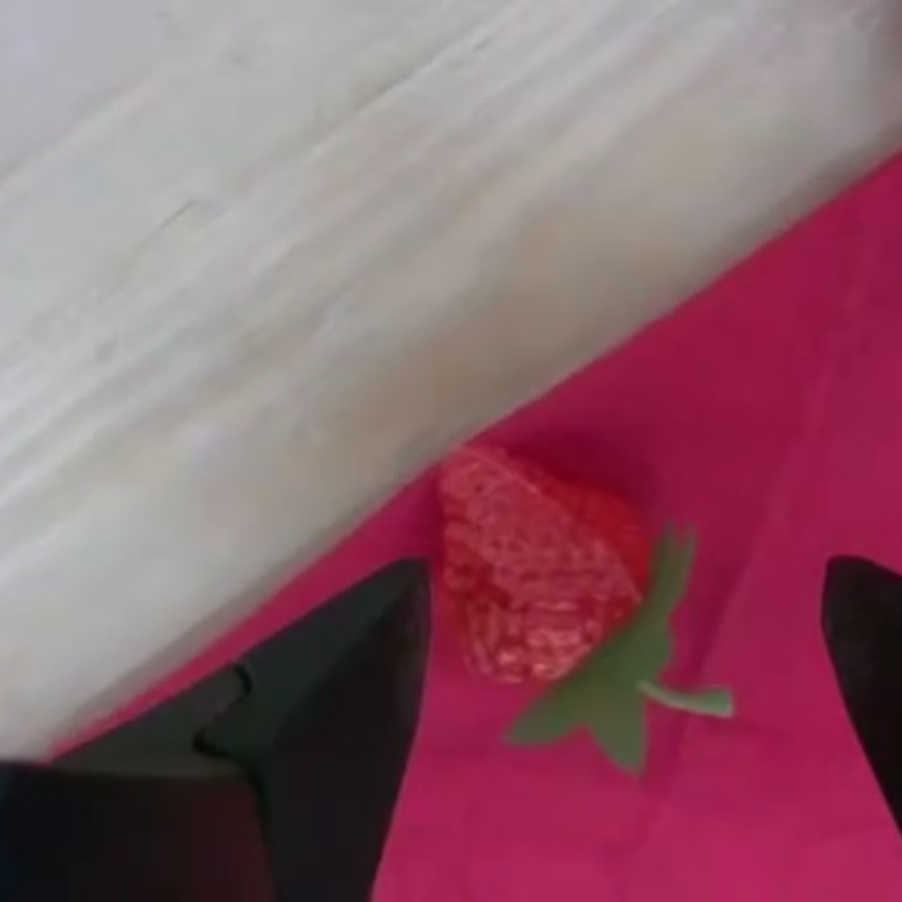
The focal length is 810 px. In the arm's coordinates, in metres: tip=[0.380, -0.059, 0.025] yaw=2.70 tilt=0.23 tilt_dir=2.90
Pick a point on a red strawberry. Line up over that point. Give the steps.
Red strawberry: at (542, 565)
Where the gripper would land: (625, 585)
Gap right in the image ≈ -0.012 m
Gap up in the image ≈ 0.003 m
Image right, in the arm's axes = (cos(yaw), sin(yaw)) = (cos(2.70), sin(2.70)) = (-0.904, 0.427)
Image up, in the arm's axes = (-sin(yaw), cos(yaw)) = (-0.427, -0.904)
Move = gap right × image right + gap up × image up = -0.012 × (-0.904, 0.427) + 0.003 × (-0.427, -0.904) = (0.010, -0.008) m
New position = tip + move = (0.380, -0.059) + (0.010, -0.008) = (0.390, -0.067) m
Length of the move = √(0.010² + (-0.008)²) = 0.013 m
Lined up to begin with (within 0.02 m)? 0.013 < 0.02, so yes
